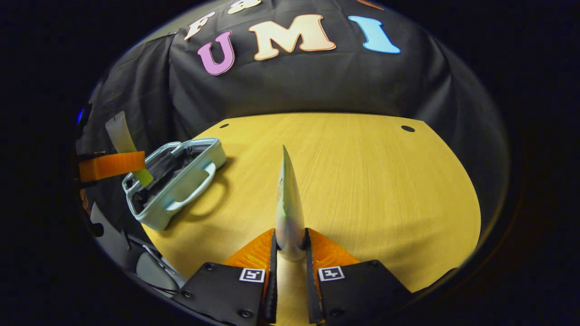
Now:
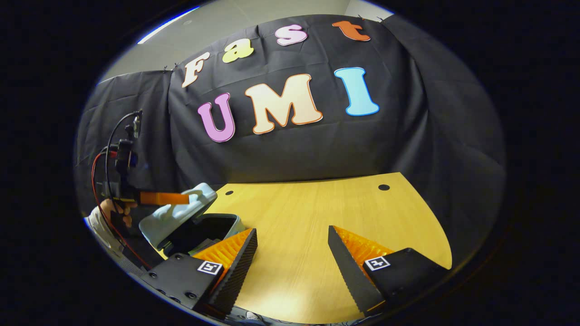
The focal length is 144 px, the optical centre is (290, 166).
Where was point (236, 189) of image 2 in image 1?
[232, 122]
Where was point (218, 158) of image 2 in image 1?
[215, 92]
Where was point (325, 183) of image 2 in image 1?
[337, 116]
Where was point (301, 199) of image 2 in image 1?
[306, 127]
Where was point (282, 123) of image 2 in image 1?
[289, 49]
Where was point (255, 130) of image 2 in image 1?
[257, 57]
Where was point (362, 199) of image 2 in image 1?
[382, 134]
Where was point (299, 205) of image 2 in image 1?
[303, 133]
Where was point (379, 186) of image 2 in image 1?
[402, 126]
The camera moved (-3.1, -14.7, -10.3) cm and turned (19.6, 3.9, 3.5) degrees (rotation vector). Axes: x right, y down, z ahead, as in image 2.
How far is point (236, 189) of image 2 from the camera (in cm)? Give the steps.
Same point in image 1: (232, 122)
Lens distortion: too large to triangulate
Depth ≈ 80.7 cm
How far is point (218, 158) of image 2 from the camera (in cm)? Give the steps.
Same point in image 1: (215, 92)
Lens distortion: too large to triangulate
Depth ≈ 80.0 cm
